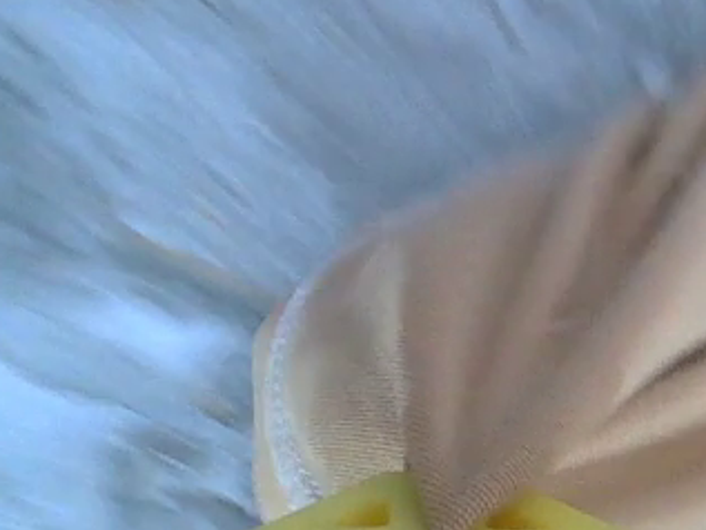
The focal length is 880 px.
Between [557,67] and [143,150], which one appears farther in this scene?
[557,67]

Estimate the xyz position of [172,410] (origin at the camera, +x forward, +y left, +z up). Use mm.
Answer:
(252, 50, -40)

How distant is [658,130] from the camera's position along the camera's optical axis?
0.297 meters

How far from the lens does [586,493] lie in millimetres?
262

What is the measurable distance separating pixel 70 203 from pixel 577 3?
18.7 centimetres

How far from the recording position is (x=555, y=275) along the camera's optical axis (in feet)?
0.895

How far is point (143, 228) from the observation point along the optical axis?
0.260 metres

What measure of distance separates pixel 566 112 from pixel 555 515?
0.236 m

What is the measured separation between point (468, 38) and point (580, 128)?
4.9 centimetres

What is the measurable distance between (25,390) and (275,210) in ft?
0.279

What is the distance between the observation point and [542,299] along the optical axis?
27.0cm

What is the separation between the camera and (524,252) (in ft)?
0.901

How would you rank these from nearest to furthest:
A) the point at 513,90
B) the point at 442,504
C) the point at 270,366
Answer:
the point at 442,504 < the point at 270,366 < the point at 513,90

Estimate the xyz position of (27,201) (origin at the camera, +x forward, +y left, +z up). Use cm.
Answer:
(25.4, 9.2, 1.8)

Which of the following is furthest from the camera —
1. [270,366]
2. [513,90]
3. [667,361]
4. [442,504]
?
[513,90]

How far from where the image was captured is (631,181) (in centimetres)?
28.8

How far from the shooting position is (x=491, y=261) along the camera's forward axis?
0.271m

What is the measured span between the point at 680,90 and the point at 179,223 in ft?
0.606

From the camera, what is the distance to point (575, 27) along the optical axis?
304mm

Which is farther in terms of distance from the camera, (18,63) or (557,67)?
(557,67)

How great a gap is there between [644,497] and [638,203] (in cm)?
9.3

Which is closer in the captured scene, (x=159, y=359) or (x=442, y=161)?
(x=159, y=359)

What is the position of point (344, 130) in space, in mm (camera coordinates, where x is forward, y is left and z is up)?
(278, 3, 43)
